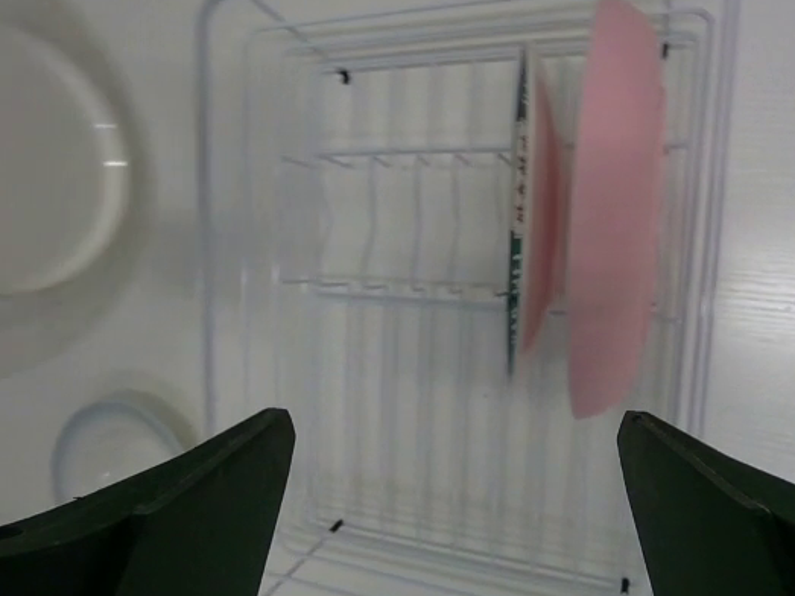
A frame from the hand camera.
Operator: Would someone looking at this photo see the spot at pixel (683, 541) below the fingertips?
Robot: Yes.
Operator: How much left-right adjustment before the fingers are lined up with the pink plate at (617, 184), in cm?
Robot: Right 5.9 centimeters.
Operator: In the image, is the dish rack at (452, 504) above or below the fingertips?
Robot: Below.
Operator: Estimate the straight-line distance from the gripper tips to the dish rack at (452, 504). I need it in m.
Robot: 0.335 meters.
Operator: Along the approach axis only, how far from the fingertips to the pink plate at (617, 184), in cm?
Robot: 9.7 centimeters.
